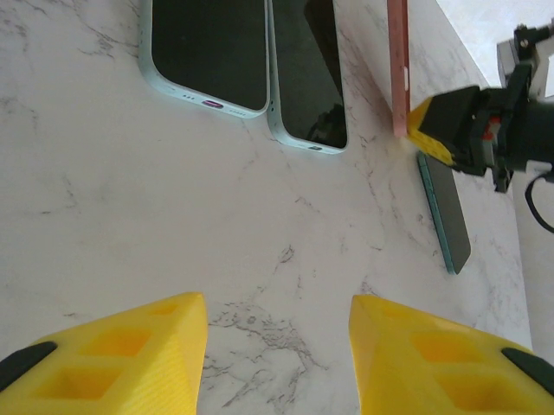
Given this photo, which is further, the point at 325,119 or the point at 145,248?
the point at 325,119

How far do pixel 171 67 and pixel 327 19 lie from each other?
0.15 meters

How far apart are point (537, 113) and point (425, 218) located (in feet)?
0.45

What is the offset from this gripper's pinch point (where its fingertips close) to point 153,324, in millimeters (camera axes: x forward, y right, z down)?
(-24, -27, -5)

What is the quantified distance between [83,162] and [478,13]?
2.049 ft

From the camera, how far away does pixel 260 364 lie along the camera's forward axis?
17.7 centimetres

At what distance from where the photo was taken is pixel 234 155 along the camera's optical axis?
18.7 centimetres

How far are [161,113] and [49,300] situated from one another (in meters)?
0.09

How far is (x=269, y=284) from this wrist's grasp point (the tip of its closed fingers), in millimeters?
96

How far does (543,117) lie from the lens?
247 mm

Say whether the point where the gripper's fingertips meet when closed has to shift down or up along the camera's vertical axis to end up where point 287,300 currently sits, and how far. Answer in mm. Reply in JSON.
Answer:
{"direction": "down", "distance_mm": 26}

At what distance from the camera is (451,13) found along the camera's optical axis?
1.736ft

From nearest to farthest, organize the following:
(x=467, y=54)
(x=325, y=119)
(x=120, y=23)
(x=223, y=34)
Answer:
(x=120, y=23) → (x=223, y=34) → (x=325, y=119) → (x=467, y=54)

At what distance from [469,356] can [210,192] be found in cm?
13.5

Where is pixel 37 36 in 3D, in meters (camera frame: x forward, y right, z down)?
(0.128, -0.091, -0.065)

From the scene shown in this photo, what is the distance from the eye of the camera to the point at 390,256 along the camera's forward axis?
0.954 feet

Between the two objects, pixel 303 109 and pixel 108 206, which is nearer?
pixel 108 206

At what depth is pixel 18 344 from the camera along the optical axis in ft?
0.36

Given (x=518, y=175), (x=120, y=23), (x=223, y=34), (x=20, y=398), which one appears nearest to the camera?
(x=20, y=398)

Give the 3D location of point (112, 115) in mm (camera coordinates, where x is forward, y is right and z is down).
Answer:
(143, -70, -39)

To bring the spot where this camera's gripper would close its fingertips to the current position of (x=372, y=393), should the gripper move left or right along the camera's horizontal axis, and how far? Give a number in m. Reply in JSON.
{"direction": "right", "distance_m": 0.020}

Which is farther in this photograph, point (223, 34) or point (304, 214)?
point (304, 214)

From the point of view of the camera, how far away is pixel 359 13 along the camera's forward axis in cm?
32.1

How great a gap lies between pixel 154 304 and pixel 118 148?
0.09 m

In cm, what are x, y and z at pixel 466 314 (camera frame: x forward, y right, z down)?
(39.7, 22.5, 12.8)

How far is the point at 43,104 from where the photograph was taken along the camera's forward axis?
0.13 m

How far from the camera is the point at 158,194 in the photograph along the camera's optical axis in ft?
0.50
